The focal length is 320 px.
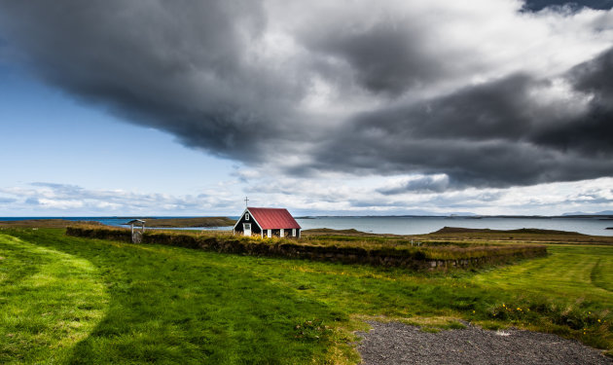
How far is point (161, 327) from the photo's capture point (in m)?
8.23

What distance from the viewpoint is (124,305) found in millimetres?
9859

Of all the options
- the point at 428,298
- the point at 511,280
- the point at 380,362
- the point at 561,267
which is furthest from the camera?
the point at 561,267

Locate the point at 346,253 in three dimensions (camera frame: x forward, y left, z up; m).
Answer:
(25.62, -3.23, -5.69)

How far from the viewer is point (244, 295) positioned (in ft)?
40.8

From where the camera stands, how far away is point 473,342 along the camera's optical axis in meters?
8.56

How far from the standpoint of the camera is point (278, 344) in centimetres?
776

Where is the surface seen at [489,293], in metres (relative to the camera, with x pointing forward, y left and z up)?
(13.76, -7.89, -4.77)

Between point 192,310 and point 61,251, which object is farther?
point 61,251

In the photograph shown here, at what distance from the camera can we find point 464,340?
8.68 m

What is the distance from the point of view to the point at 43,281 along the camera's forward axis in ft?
36.0

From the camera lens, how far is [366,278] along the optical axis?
707 inches

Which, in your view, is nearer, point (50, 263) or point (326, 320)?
point (326, 320)

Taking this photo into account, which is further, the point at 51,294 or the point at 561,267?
the point at 561,267

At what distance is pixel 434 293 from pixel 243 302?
27.5 feet

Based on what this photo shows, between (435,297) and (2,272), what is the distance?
16587mm

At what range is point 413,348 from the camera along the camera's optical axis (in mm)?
7867

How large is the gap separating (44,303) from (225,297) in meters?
5.30

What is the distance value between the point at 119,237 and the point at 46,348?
39.5 metres

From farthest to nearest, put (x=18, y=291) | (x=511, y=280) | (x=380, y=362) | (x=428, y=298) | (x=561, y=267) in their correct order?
1. (x=561, y=267)
2. (x=511, y=280)
3. (x=428, y=298)
4. (x=18, y=291)
5. (x=380, y=362)

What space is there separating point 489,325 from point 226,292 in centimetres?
930

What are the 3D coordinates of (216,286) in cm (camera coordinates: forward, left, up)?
(1359, 382, -442)

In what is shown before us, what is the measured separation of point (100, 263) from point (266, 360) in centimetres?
1431
